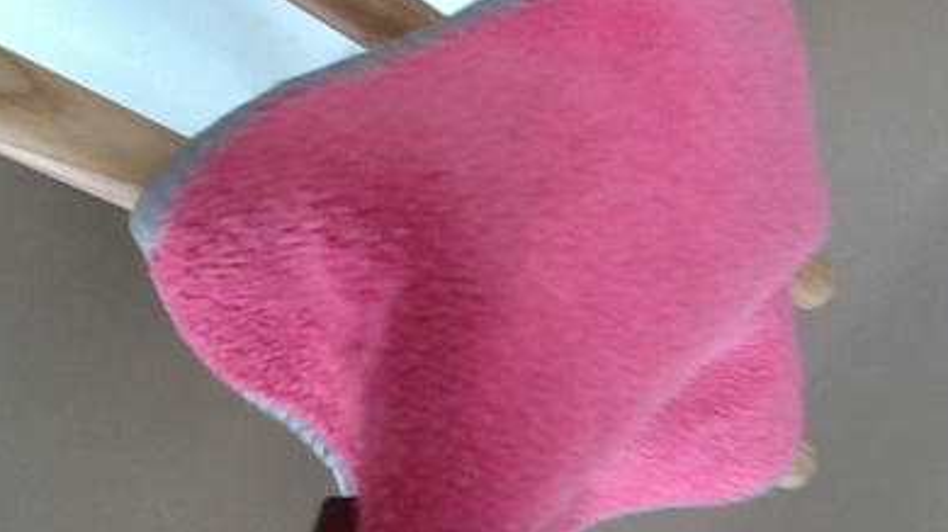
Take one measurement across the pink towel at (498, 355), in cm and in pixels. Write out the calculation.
True size ≈ 9.2 cm
Edge pixels: (299, 433), (823, 230)
Size in the image = √((823 − 299)² + (433 − 230)²) = 562 px
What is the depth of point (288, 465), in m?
0.333
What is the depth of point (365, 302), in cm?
13.6
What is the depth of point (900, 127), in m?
0.374
